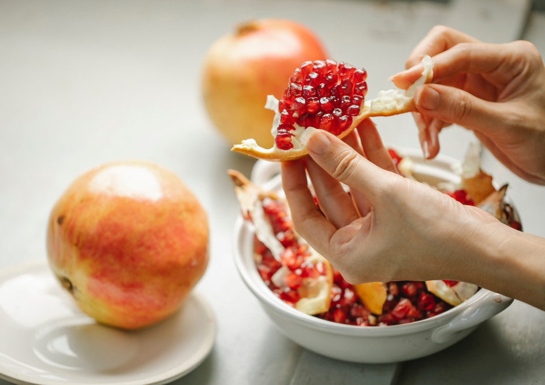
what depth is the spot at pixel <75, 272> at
45cm or so.
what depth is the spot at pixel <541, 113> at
46cm or so.
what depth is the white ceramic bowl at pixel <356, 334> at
41cm or so.
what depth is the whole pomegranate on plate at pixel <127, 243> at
45cm or so.
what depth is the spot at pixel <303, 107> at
40cm or so.
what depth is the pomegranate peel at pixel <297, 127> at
41cm or so.
